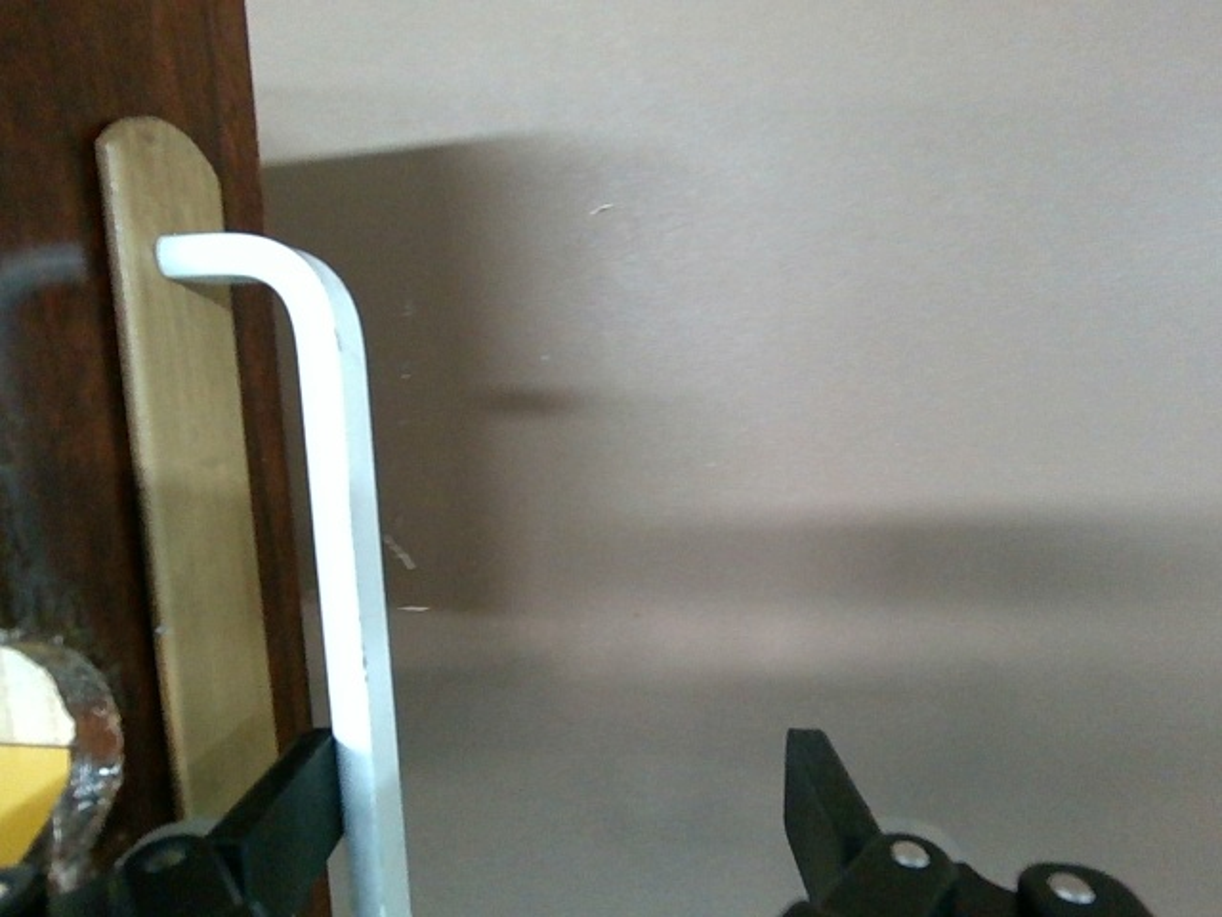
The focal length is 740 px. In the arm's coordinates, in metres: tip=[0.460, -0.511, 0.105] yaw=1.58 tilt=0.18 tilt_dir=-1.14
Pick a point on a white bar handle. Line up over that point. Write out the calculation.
White bar handle: pixel (319, 306)
Going straight down, the gripper lands at: (640, 584)
Error right in the picture ≈ -0.036 m
Error up in the picture ≈ 0.095 m
Picture right, in the arm's axes = (cos(yaw), sin(yaw)) = (cos(1.58), sin(1.58)) = (-0.009, 1.000)
Picture up, in the arm's axes = (-sin(yaw), cos(yaw)) = (-1.000, -0.009)
Move = error right × picture right + error up × picture up = -0.036 × (-0.009, 1.000) + 0.095 × (-1.000, -0.009) = (-0.095, -0.037) m
Goal = tip + move = (0.460, -0.511) + (-0.095, -0.037) = (0.365, -0.548) m
Length of the move = √((-0.095)² + (-0.037)²) = 0.102 m
Lined up already (within 0.02 m)? 0.102 ≥ 0.02, so no
